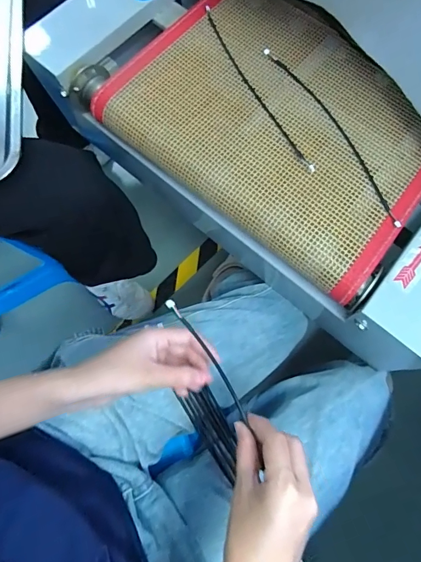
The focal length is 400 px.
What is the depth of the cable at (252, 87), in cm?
50.9
